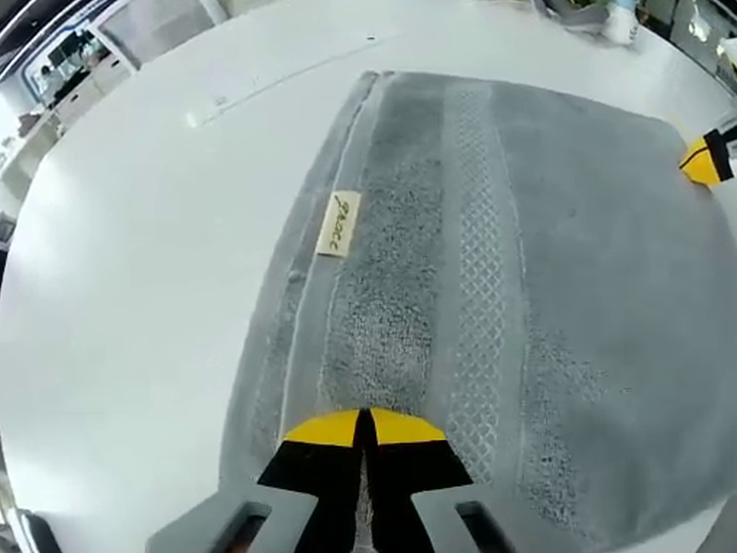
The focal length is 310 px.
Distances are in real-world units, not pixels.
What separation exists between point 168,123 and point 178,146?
80 millimetres

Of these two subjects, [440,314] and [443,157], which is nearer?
[440,314]

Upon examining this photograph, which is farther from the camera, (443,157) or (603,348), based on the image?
(443,157)

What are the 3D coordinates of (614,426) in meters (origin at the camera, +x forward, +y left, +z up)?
(0.092, -0.109, -0.068)

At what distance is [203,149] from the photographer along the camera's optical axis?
22.8 cm

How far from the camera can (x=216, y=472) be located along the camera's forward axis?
0.373 feet

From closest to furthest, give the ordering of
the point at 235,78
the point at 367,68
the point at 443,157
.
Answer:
the point at 443,157
the point at 367,68
the point at 235,78

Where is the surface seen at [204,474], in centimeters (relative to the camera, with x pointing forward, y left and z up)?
(11.4, 8.2, -9.9)

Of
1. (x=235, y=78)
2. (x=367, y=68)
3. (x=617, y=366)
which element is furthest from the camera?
(x=235, y=78)

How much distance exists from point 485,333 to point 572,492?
3.39 inches

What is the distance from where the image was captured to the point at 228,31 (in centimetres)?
47.0

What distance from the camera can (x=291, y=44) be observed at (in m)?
0.332

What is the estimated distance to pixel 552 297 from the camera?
0.124 metres

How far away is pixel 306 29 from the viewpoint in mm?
362

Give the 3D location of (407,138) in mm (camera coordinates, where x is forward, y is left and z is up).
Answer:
(179, -24, 87)

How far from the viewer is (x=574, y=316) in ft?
0.389

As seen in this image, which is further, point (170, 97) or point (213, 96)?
point (170, 97)

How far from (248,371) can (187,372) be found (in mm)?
42

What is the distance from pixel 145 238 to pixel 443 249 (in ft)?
0.699

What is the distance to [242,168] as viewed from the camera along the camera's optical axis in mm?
206

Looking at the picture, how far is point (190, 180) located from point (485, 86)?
0.255m

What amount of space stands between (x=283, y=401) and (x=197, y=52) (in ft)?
2.164

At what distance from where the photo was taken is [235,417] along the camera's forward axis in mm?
124
